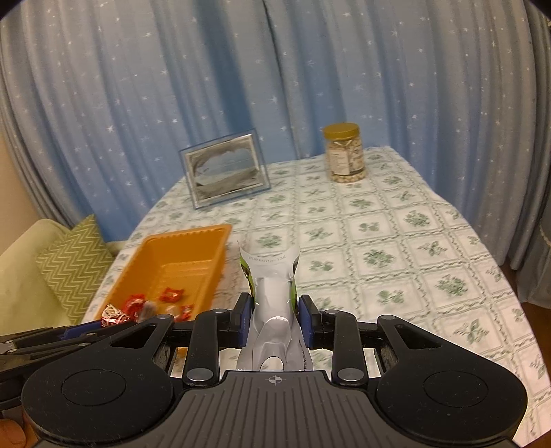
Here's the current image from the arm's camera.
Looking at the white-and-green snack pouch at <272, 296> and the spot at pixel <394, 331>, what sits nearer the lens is the spot at pixel <394, 331>.
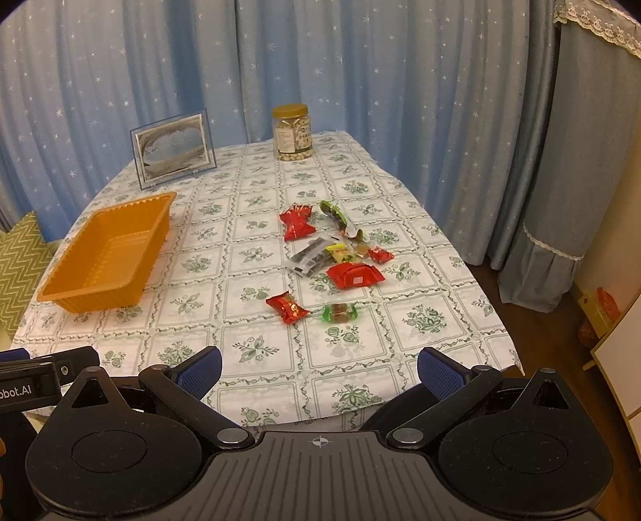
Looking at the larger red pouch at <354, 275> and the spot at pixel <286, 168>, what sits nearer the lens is the larger red pouch at <354, 275>.
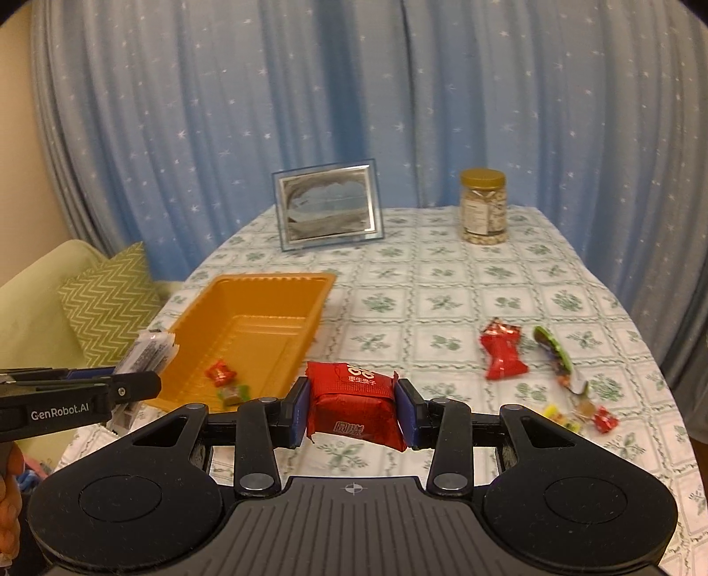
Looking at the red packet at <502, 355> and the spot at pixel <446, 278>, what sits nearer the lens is the red packet at <502, 355>.
